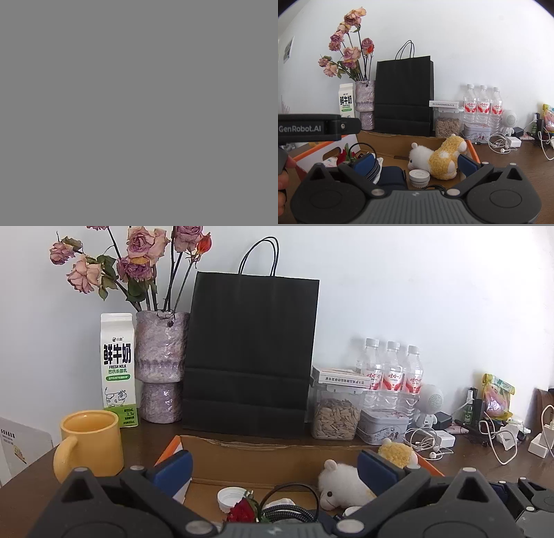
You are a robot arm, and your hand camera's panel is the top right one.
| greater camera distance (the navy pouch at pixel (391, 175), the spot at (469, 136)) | spot at (469, 136) |
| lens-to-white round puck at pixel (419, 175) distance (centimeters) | 23 |
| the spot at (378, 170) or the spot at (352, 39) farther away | spot at (352, 39) |
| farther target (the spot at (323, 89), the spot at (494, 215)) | spot at (323, 89) |
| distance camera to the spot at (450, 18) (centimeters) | 46 |
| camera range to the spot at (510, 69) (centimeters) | 45 |
